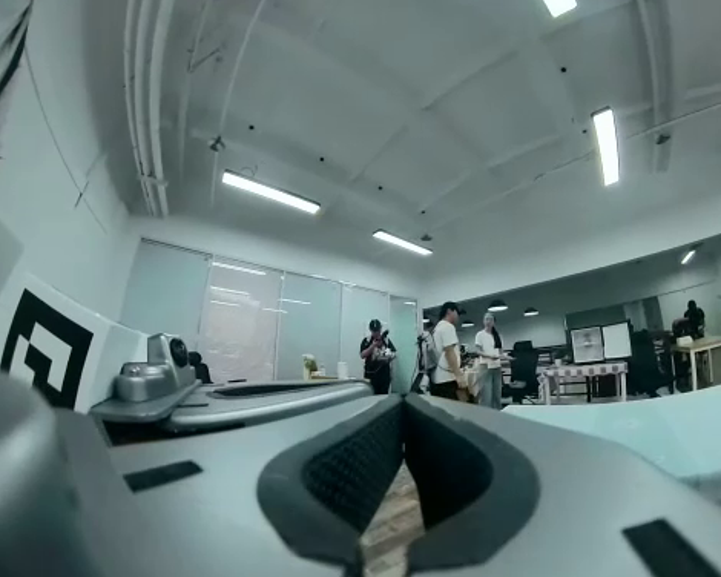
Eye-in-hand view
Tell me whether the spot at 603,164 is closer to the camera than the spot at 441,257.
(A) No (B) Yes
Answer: B
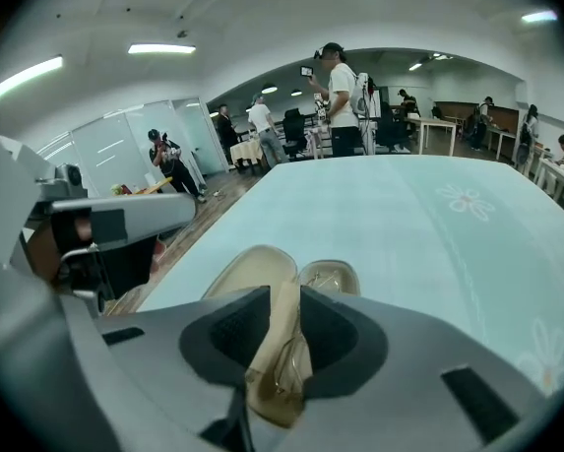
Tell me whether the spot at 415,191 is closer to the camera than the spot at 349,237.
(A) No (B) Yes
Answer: A
